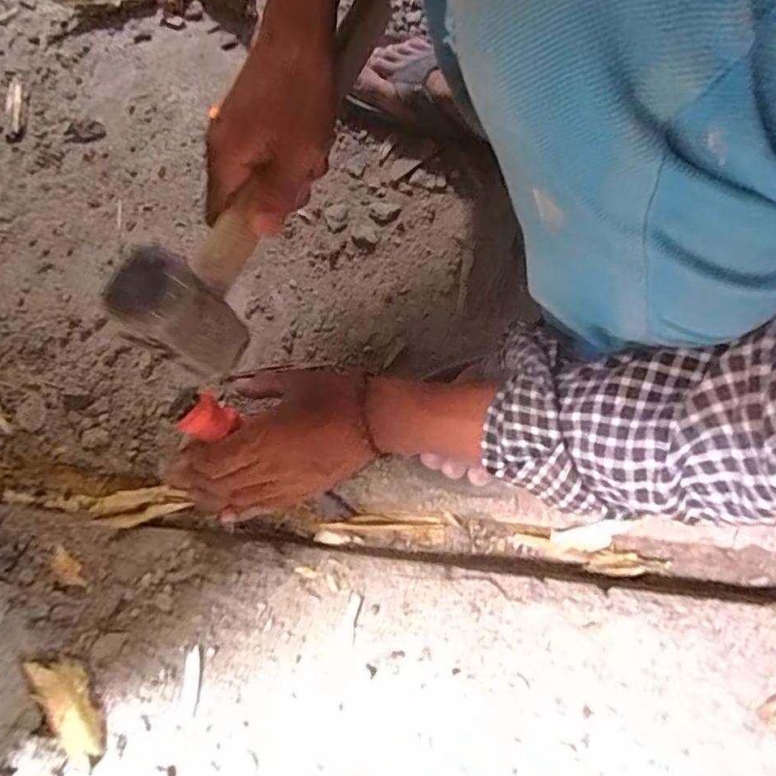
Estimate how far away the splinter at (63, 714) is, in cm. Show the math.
Edge pixels: (36, 660), (89, 767)
True size: about 7.7 cm
Apparent size = sqrt((89 - 36)^2 + (767 - 660)^2) = 119 px
Focal length: about 560 px
Depth = focal length * true size / apparent size = 560 * 7.7 / 119 = 36.2 cm
